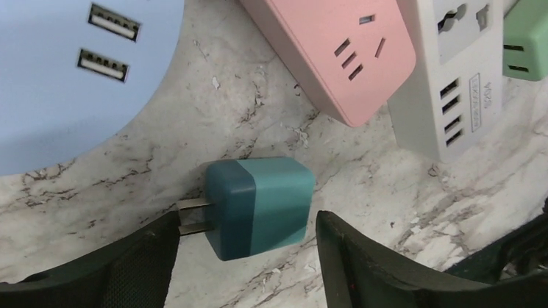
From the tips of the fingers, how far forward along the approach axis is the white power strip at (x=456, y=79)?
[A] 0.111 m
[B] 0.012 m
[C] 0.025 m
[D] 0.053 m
D
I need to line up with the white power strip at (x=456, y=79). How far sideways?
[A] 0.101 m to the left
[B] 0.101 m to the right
B
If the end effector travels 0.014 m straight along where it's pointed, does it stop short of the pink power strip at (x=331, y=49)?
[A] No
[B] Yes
B
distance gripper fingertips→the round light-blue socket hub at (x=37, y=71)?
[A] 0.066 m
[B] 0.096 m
B
